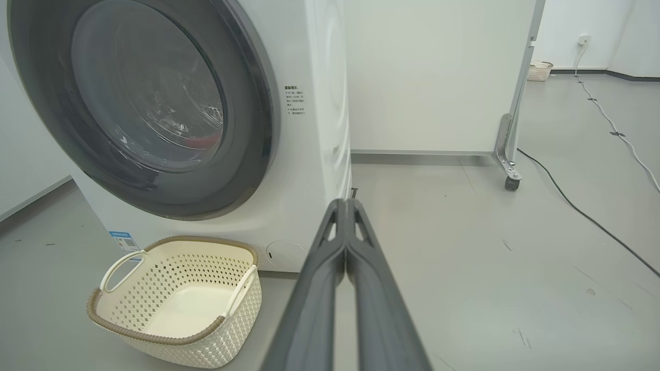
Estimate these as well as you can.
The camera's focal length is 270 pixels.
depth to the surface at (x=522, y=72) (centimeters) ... 84
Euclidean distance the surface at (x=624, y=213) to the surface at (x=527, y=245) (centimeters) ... 37
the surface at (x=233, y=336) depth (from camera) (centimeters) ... 45
